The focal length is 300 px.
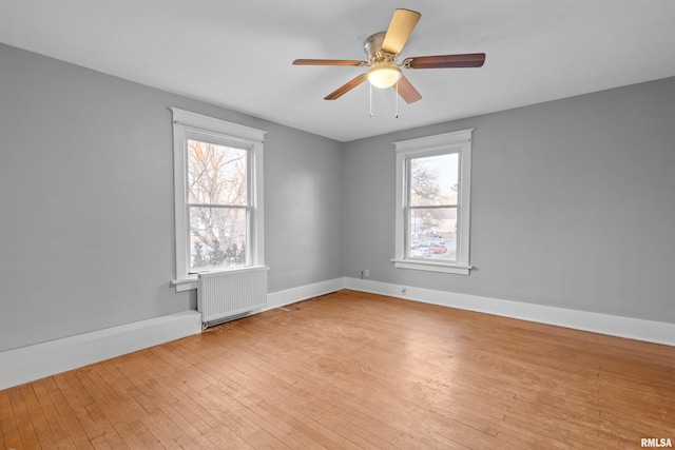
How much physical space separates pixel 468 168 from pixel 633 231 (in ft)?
6.39

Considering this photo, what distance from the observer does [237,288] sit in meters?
3.94

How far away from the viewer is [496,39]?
2.43 m

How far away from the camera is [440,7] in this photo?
2039mm

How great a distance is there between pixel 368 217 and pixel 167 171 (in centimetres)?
332

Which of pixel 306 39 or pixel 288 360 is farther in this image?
pixel 288 360

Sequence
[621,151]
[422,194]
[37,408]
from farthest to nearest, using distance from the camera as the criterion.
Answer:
[422,194]
[621,151]
[37,408]

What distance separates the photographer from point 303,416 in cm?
203

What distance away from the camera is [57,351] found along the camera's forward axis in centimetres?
261

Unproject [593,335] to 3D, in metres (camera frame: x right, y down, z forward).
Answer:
(2.92, 1.27, 3.41)

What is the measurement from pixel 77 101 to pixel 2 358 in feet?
7.50

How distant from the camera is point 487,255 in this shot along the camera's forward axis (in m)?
4.25

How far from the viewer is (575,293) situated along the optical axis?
143 inches

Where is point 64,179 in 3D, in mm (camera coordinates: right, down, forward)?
(-2509, -417, 2744)

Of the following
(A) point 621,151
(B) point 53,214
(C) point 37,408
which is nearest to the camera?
(C) point 37,408

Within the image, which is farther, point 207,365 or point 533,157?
point 533,157

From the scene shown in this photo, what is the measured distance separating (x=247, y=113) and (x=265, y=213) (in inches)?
56.2

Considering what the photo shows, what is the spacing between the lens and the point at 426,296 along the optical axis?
478 centimetres

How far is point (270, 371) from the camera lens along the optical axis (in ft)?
8.68

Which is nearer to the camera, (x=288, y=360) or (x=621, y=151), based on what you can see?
(x=288, y=360)

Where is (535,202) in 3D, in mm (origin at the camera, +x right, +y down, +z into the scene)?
(2580, -289, 3891)

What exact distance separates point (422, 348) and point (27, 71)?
4.42m

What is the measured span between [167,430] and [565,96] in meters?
5.11
